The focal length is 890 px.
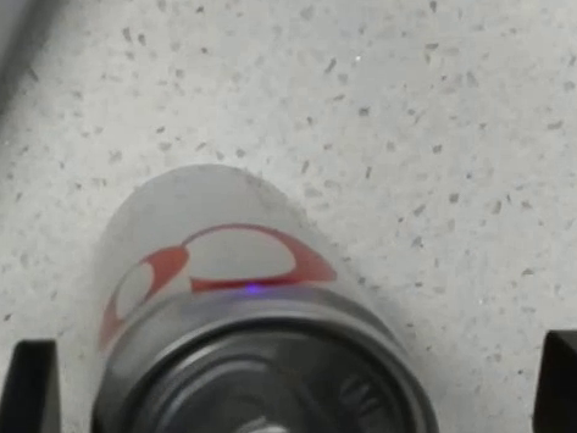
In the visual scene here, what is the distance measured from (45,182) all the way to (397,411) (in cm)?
12.0

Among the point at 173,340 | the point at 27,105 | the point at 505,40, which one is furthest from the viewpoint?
the point at 505,40

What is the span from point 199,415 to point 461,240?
0.13 m

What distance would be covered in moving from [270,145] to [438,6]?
5.2 cm

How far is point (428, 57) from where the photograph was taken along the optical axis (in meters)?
0.23

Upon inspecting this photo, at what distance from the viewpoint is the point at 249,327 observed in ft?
0.44

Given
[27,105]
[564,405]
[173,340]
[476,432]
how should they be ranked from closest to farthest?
1. [173,340]
2. [564,405]
3. [27,105]
4. [476,432]

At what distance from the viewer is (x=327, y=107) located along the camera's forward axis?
0.763 feet

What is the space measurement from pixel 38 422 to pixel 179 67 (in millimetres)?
120

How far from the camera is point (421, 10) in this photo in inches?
9.08

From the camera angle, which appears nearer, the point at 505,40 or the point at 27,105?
the point at 27,105

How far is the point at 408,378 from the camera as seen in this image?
5.54 inches

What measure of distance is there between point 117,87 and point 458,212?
0.314 feet

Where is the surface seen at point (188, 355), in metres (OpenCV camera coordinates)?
(-0.015, 0.021, 0.133)

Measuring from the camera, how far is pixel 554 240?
255 millimetres

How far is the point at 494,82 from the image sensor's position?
239 mm

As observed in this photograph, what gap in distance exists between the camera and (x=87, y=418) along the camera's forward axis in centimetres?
24.3

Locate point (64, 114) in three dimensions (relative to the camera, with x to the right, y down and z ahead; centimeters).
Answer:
(-5.6, -2.6, 21.9)

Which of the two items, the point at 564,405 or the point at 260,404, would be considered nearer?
the point at 260,404

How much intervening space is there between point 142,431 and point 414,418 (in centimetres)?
4.2

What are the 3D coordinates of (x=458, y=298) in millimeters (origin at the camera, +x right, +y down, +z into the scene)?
(45, 23, 254)

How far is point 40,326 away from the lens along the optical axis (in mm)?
233

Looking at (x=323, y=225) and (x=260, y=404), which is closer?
(x=260, y=404)
